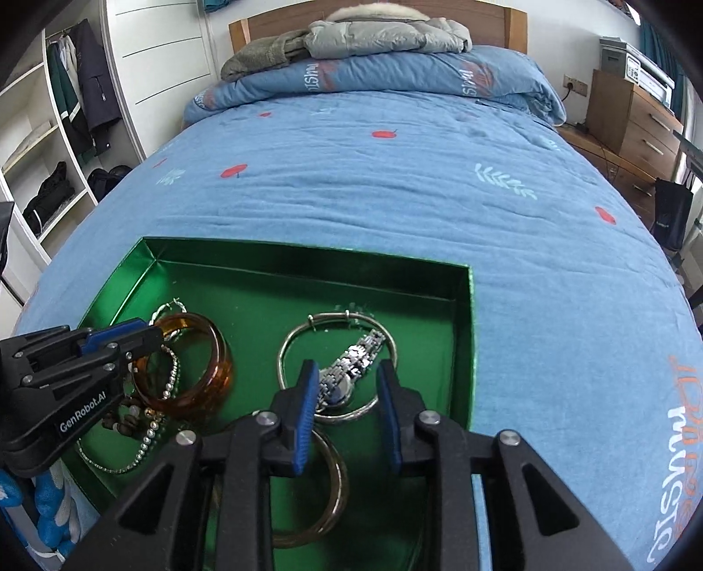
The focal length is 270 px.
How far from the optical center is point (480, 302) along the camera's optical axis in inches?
7.01

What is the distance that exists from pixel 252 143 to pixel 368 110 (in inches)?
11.19

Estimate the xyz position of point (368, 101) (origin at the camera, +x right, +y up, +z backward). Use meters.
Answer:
(0.048, 0.501, -0.612)

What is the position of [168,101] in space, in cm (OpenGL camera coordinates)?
(-97.2, 100.2, -94.1)

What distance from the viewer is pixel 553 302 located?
0.562 feet

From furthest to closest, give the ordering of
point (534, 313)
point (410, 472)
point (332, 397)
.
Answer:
1. point (534, 313)
2. point (332, 397)
3. point (410, 472)

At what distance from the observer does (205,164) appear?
419 millimetres

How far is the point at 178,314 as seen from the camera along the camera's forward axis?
172mm

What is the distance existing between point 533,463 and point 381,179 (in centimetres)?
30.7

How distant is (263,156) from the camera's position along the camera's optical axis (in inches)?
15.33

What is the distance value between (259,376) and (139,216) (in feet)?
1.232

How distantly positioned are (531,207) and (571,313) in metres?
0.155

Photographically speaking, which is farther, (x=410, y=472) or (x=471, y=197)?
(x=471, y=197)

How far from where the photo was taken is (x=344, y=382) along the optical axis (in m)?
0.135

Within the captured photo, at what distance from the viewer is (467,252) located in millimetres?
213

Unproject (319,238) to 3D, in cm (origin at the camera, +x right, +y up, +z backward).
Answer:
(-2.8, 4.2, -23.7)

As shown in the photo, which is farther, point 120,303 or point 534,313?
point 120,303

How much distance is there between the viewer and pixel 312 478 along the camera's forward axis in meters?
0.111

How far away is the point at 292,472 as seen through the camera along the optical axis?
0.058 meters

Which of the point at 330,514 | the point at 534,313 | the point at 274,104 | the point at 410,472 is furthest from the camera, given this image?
the point at 274,104

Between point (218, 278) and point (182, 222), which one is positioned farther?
point (182, 222)

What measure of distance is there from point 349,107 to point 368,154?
350 millimetres

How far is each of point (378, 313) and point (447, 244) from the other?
0.097 m
